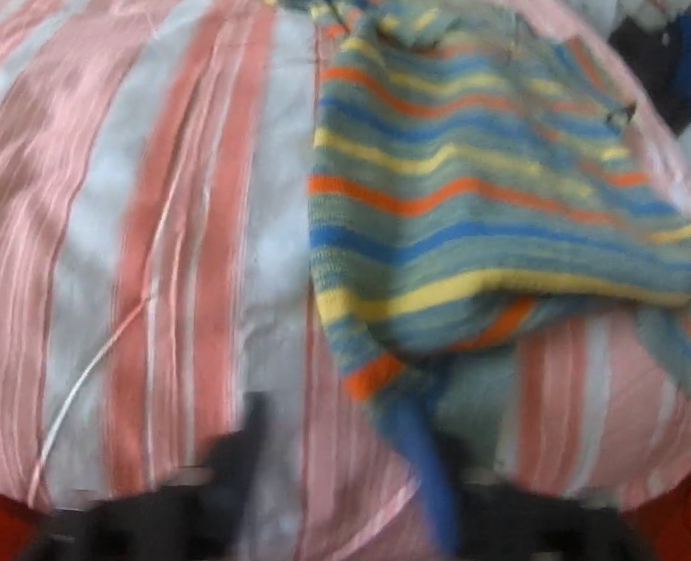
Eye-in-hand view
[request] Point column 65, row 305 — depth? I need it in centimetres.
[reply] approximately 10.5 centimetres
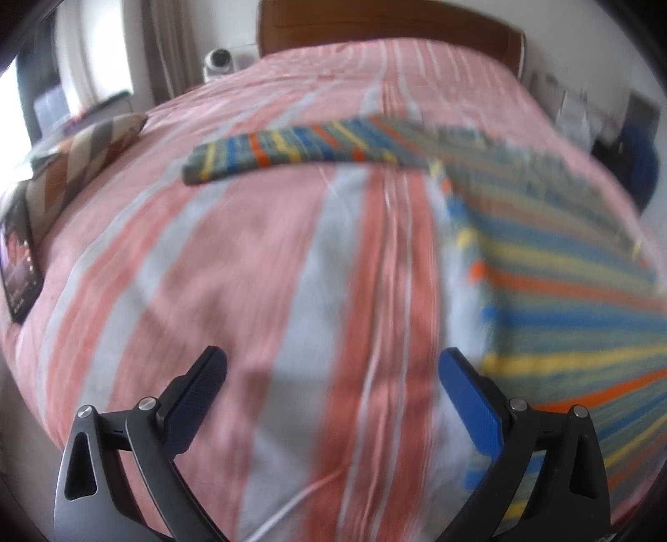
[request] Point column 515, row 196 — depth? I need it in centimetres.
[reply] approximately 21.0 centimetres
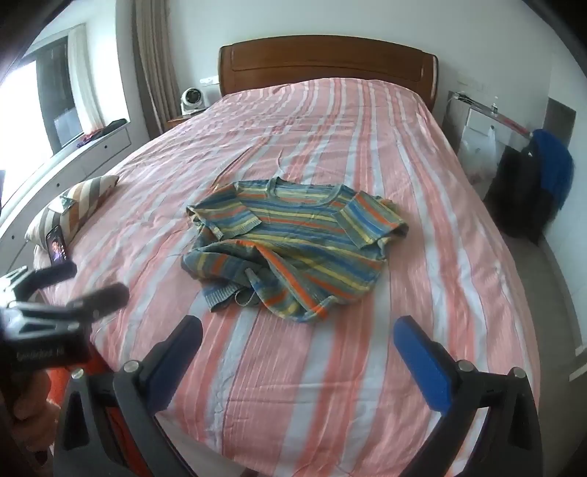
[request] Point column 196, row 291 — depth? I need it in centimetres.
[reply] approximately 33.9 centimetres
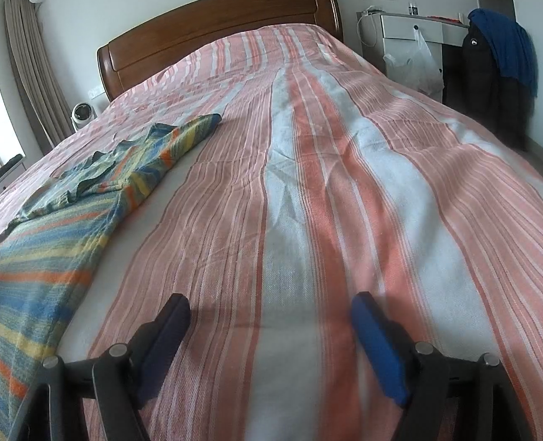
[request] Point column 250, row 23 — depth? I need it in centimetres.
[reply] approximately 131.4 centimetres
